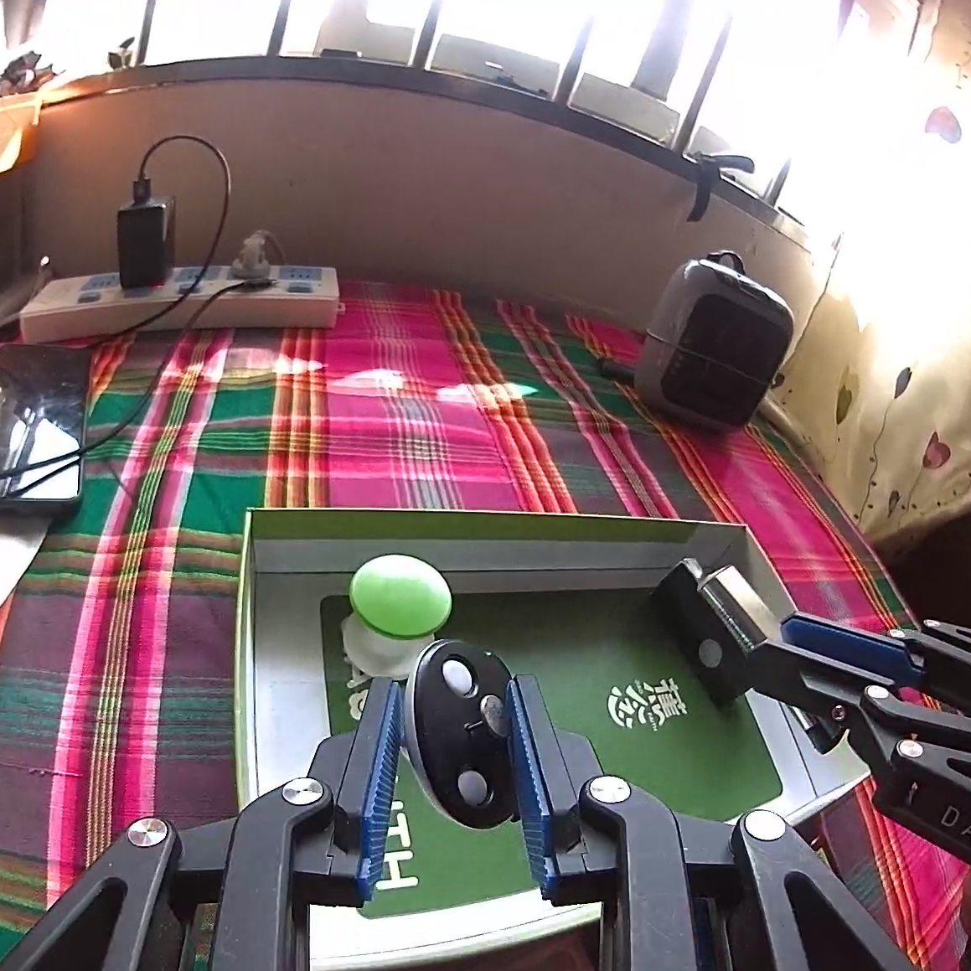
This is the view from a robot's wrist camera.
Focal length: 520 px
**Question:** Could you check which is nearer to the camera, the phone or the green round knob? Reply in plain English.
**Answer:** Between the phone and the green round knob, the lens is nearest to the green round knob.

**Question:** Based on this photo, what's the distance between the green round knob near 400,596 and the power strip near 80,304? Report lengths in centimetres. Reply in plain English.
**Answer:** As the crow flies, the green round knob near 400,596 to the power strip near 80,304 is 33.7 cm.

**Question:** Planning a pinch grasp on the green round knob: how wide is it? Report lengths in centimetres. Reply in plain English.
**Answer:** The estimated width of the green round knob is 3.4 cm.

